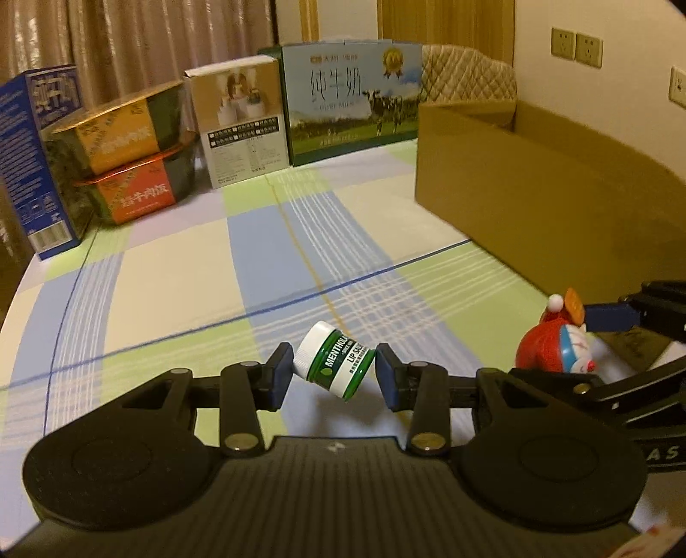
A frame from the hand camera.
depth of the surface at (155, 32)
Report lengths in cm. Approx. 85.2 cm.
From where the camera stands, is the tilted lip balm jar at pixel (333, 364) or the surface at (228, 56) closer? The tilted lip balm jar at pixel (333, 364).
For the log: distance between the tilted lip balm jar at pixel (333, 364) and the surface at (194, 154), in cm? Approx. 40.8 cm.
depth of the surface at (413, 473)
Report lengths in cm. Approx. 5.1 cm.
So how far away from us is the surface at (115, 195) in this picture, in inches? Approx. 13.7 in.
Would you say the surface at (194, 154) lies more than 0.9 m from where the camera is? No.
